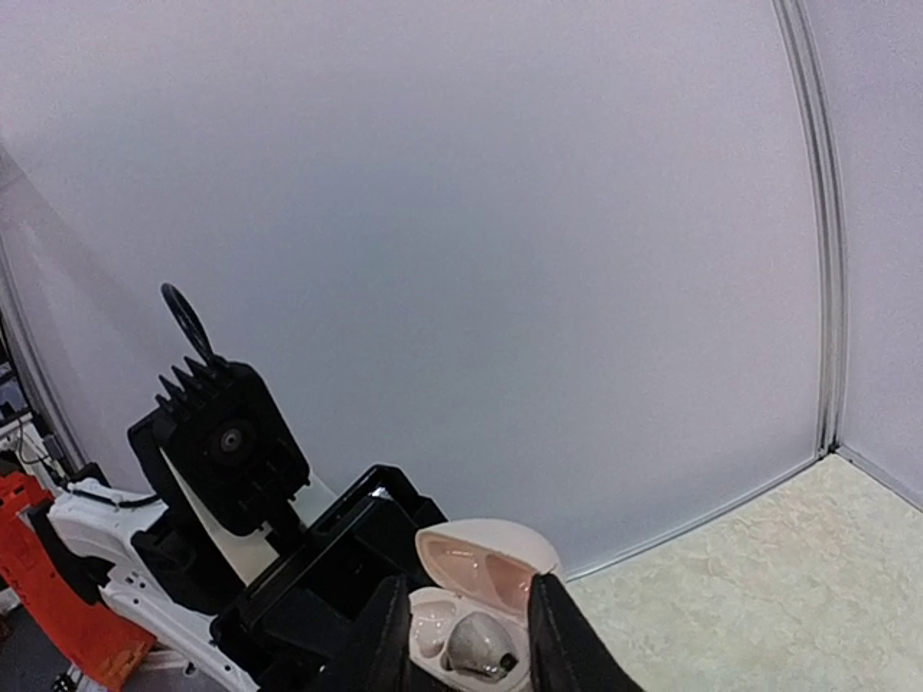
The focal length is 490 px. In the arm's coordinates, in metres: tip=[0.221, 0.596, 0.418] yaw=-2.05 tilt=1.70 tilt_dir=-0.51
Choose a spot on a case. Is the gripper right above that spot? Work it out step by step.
Case: pixel (491, 555)
Spot straight below the gripper: (479, 620)
Gap right in the picture ~ 0.006 m
Gap up in the picture ~ 0.012 m
Picture right, in the arm's axes = (cos(yaw), sin(yaw)) = (cos(-2.05), sin(-2.05)) = (-0.461, -0.887)
Picture up, in the arm's axes = (-sin(yaw), cos(yaw)) = (0.887, -0.461)
Move = gap right * picture right + gap up * picture up = 0.006 * (-0.461, -0.887) + 0.012 * (0.887, -0.461) = (0.008, -0.011) m
Goal = tip + move = (0.221, 0.596) + (0.008, -0.011) = (0.229, 0.585) m
Length of the move = sqrt(0.008**2 + (-0.011)**2) = 0.014 m
Lined up (within 0.02 m)? 0.014 < 0.02, so yes
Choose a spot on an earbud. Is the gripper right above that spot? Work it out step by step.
Earbud: pixel (480, 649)
Spot straight below the gripper: (479, 620)
Gap right in the picture ~ 0.000 m
Gap up in the picture ~ -0.007 m
Picture right, in the arm's axes = (cos(yaw), sin(yaw)) = (cos(-2.05), sin(-2.05)) = (-0.461, -0.887)
Picture up, in the arm's axes = (-sin(yaw), cos(yaw)) = (0.887, -0.461)
Move = gap right * picture right + gap up * picture up = 0.000 * (-0.461, -0.887) + (-0.007) * (0.887, -0.461) = (-0.006, 0.003) m
Goal = tip + move = (0.221, 0.596) + (-0.006, 0.003) = (0.215, 0.599) m
Length of the move = sqrt((-0.006)**2 + 0.003**2) = 0.007 m
Lined up (within 0.02 m)? 0.007 < 0.02, so yes
